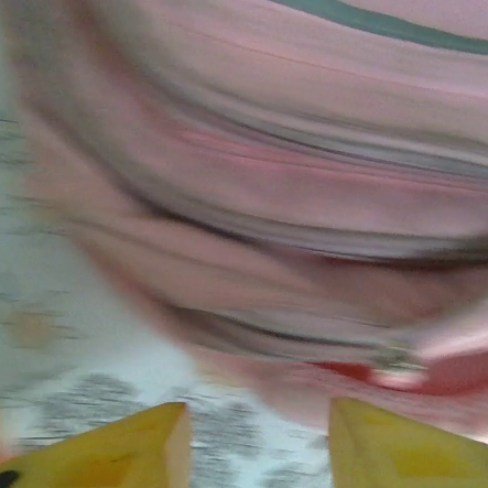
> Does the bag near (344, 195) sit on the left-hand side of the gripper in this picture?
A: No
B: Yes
A: No
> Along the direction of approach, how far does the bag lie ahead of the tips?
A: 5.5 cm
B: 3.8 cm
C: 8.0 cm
C: 8.0 cm
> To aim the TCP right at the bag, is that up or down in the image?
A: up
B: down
A: up
